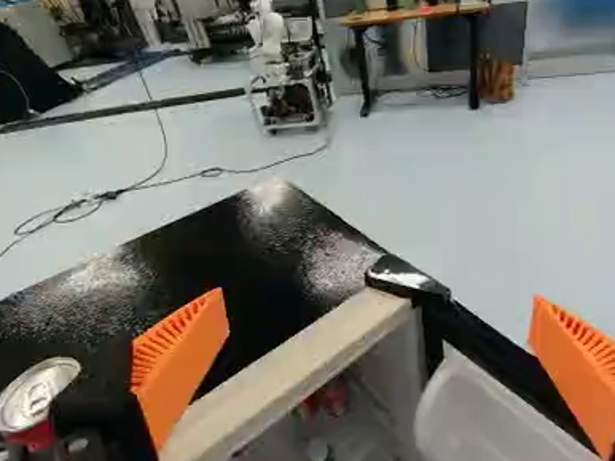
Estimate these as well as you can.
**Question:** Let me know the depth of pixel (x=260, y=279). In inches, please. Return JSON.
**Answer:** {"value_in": 19.6}

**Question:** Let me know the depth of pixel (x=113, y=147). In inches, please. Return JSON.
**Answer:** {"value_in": 139.4}

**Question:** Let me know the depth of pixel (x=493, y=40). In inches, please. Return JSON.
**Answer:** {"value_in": 116.9}

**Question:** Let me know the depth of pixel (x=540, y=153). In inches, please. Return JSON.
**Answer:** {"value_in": 81.0}

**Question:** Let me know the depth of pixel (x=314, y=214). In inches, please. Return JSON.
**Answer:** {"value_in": 23.0}

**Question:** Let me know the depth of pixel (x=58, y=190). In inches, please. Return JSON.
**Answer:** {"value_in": 118.1}

